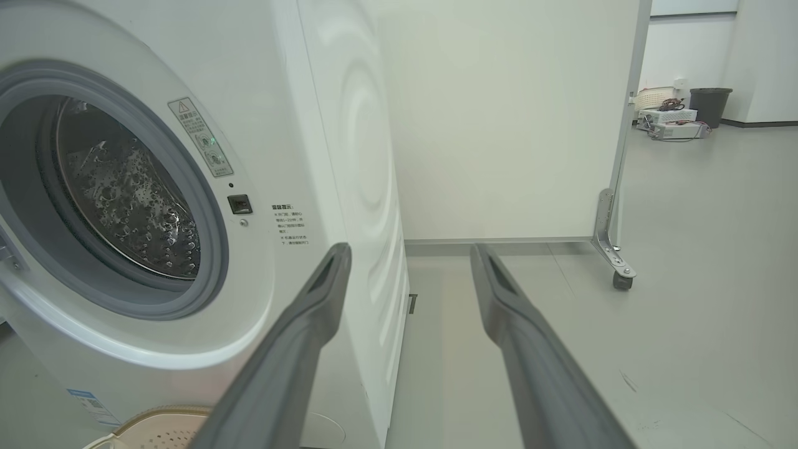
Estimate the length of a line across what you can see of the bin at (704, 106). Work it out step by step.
Physical size ≈ 30.0 cm
Edge pixels: (689, 106), (724, 108)
Size in pixels = √((724 - 689)² + (108 - 106)²) = 35 px
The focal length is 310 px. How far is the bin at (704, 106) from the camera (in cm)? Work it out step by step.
Depth = focal length · physical size / size in pixels = 310 · 30.0 / 35 = 265.7 cm
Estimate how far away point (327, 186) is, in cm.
32.5
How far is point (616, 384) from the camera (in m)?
0.601
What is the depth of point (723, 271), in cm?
84.6
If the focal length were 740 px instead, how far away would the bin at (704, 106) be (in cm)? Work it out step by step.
Depth = focal length · physical size / size in pixels = 740 · 30.0 / 35 = 634.3 cm
